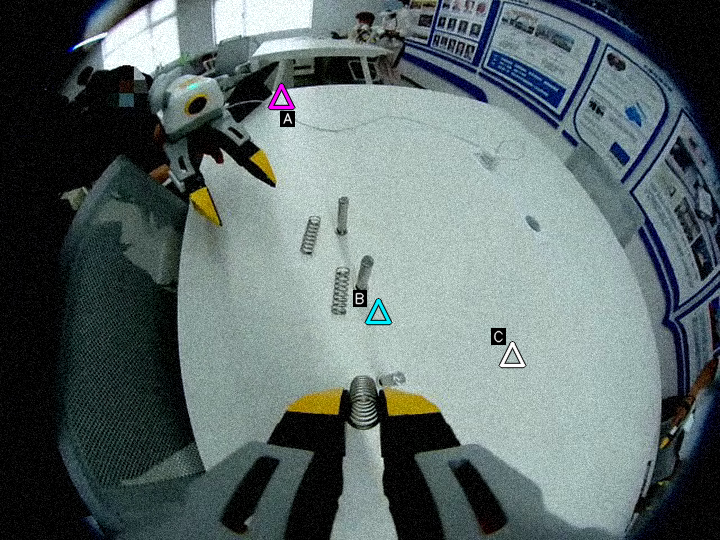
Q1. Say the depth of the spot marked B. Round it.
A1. ~26 cm.

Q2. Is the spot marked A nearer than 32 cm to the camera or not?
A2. Nope.

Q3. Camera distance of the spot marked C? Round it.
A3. ~25 cm.

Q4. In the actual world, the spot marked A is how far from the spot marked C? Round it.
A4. ~82 cm.

